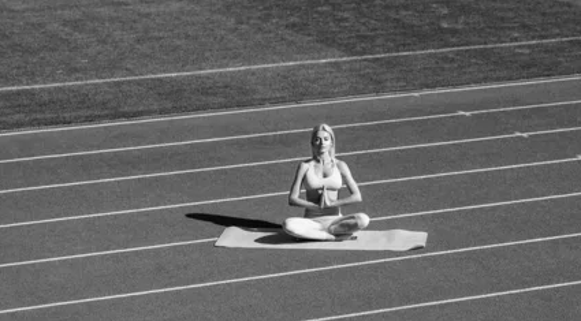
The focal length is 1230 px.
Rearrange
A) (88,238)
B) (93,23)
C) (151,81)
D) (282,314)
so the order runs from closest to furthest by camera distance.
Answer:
(282,314)
(88,238)
(151,81)
(93,23)

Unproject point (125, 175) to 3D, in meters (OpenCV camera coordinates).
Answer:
(-1.92, 0.17, 14.28)

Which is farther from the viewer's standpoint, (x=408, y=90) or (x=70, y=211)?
(x=408, y=90)

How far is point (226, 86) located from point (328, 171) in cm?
631

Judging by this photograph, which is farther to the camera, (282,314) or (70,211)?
(70,211)

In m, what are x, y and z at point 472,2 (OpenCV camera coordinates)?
(3.46, -3.01, 23.33)

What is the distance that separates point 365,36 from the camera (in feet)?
68.8

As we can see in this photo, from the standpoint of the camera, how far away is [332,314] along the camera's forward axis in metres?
10.4

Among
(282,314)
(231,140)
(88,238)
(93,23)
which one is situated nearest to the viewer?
(282,314)

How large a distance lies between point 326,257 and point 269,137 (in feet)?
13.7

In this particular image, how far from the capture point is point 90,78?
18.7m

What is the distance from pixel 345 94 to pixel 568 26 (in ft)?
18.5

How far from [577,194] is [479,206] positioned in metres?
1.17

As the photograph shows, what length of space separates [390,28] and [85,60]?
17.6 ft

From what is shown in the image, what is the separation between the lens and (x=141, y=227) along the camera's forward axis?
1263 cm

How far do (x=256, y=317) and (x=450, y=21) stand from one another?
40.7 ft

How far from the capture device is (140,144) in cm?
1547

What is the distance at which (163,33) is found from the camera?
2143 cm

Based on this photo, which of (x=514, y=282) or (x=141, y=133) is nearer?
(x=514, y=282)

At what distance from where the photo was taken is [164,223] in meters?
12.7

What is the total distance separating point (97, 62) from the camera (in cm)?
1955

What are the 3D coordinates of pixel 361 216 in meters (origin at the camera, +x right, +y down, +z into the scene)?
(0.67, 0.53, 11.61)

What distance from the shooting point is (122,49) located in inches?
800
